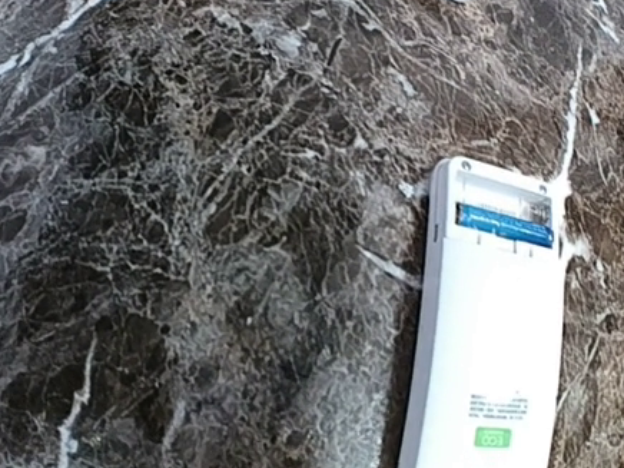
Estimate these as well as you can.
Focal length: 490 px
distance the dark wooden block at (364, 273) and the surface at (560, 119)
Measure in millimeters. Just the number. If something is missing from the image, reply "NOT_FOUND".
NOT_FOUND
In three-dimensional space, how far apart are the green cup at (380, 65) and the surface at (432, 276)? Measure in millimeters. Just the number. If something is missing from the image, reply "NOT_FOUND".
NOT_FOUND
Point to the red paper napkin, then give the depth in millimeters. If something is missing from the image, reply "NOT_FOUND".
NOT_FOUND
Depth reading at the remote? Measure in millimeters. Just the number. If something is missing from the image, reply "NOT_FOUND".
153
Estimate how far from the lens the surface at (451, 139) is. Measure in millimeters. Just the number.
196
